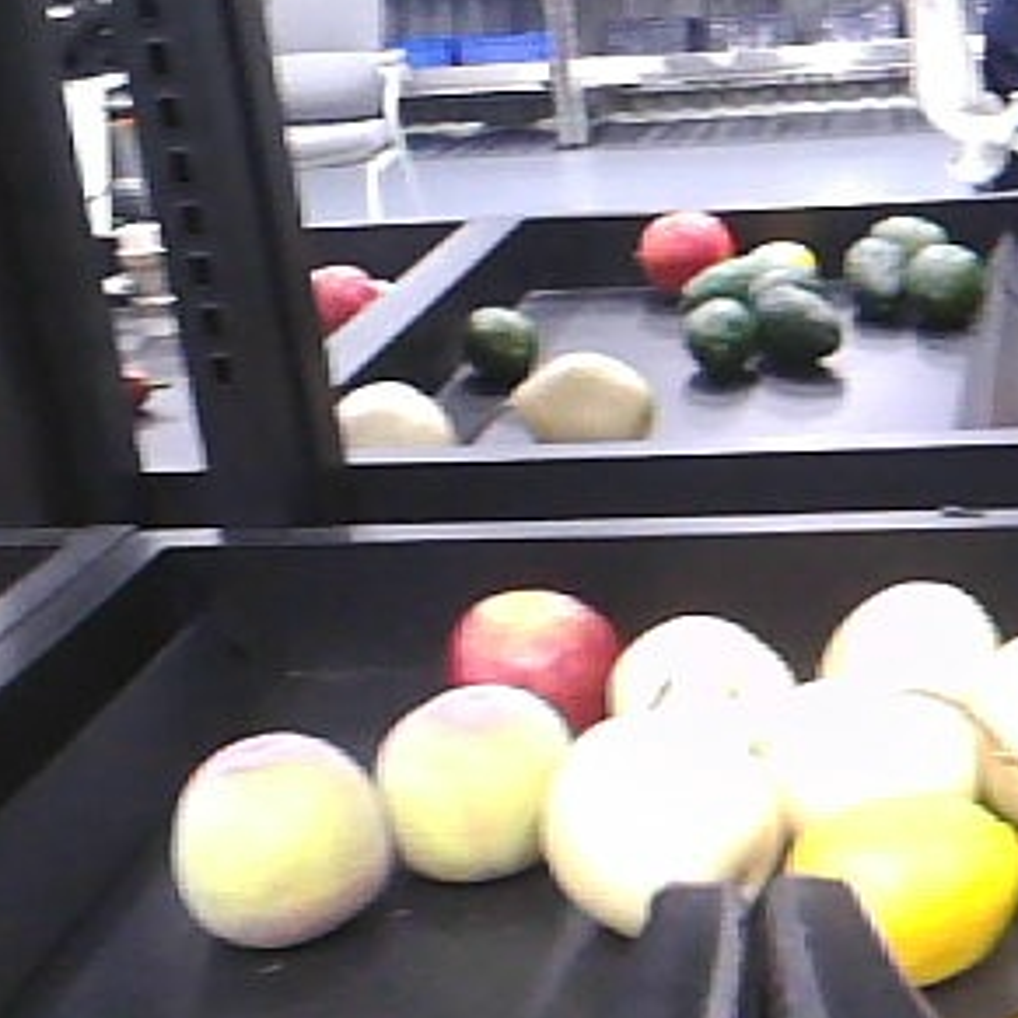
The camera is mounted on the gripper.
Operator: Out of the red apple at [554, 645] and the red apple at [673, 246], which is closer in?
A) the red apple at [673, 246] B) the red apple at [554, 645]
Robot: B
